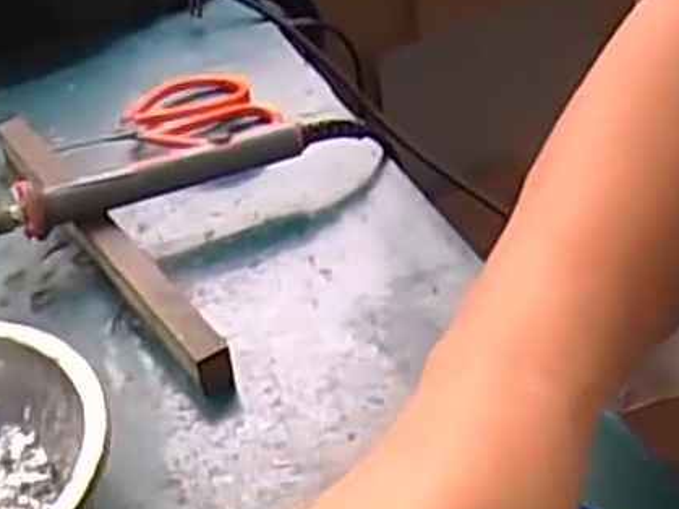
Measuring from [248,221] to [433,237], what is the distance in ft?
0.310

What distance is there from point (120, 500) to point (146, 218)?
165mm

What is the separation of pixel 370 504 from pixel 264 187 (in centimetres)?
28.5

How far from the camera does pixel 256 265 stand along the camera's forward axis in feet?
1.581

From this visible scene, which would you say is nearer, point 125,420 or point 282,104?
point 125,420

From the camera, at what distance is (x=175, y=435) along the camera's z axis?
407 mm

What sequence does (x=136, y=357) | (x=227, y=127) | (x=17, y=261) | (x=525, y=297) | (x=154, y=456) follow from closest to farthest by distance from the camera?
(x=525, y=297) < (x=154, y=456) < (x=136, y=357) < (x=17, y=261) < (x=227, y=127)

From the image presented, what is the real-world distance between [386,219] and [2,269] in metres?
0.184

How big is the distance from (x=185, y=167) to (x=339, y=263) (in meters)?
0.086

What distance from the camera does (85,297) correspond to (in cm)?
47.5

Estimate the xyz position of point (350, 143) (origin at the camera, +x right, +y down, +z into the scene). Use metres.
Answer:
(0.006, -0.056, 0.524)

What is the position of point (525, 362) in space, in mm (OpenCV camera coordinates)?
(48, 28, 270)

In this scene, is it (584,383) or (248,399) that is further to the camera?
(248,399)

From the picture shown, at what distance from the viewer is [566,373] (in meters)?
0.269

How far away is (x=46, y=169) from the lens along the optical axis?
1.732ft

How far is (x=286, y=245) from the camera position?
0.499 m

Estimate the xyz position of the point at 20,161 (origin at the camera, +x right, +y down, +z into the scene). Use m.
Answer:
(-0.162, -0.047, 0.527)

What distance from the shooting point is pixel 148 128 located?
0.548 meters

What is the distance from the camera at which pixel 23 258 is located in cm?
49.3

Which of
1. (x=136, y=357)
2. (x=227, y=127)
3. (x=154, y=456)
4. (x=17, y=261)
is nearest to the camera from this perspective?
(x=154, y=456)

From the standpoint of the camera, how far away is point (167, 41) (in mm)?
636

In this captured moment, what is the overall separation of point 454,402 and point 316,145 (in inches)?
10.42

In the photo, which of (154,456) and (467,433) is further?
(154,456)
